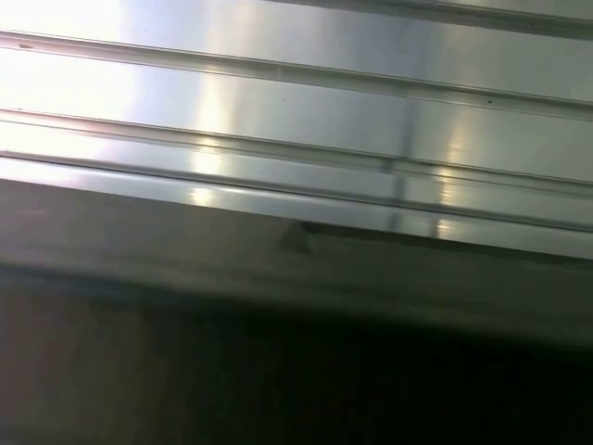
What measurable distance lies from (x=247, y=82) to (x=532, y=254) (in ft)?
0.628

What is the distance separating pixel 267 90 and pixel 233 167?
45 millimetres

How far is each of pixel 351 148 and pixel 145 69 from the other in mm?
118

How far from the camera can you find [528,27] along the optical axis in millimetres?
186

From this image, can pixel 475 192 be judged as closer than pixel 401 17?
No

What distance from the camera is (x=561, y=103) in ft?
0.622

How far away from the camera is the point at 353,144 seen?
195mm

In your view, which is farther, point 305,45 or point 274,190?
point 274,190

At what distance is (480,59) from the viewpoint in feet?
0.616

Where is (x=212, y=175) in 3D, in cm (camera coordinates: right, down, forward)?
(-4.7, -2.9, 20.6)

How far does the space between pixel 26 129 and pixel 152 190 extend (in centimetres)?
7.4

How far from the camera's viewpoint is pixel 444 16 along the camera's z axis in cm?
18.6

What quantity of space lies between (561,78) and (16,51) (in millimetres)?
287

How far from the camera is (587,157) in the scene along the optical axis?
0.636ft

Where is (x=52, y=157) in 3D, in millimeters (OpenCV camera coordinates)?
(-138, -39, 204)

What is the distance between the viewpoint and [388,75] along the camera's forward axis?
0.190 m

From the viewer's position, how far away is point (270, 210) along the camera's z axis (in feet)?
0.704

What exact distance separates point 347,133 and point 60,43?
0.525 feet

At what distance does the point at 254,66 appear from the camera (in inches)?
7.57

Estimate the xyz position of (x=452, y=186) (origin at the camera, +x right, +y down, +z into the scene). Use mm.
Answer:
(89, -23, 207)
